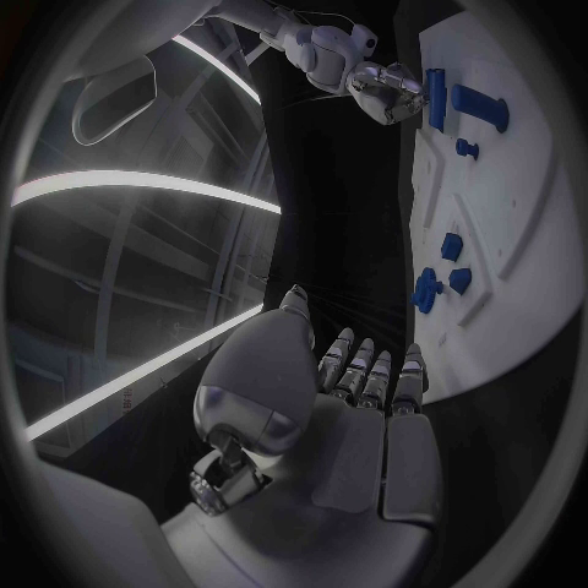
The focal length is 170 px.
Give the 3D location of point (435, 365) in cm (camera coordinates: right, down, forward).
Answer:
(16.9, 6.8, 15.3)

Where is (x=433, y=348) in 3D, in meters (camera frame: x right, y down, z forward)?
(0.177, 0.055, 0.168)

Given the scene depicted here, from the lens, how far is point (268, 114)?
3.589 ft

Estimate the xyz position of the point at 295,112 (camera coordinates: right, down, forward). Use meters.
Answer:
(-0.003, -1.166, 1.009)

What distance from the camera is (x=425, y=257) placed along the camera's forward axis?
228 millimetres

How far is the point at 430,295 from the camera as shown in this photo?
0.601 feet

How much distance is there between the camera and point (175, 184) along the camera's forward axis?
3.752ft

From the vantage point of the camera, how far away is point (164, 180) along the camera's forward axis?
3.433ft

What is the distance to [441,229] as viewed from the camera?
166 mm

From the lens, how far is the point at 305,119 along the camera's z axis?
3.353 ft

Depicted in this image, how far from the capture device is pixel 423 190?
209mm

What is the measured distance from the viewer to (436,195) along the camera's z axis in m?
0.17
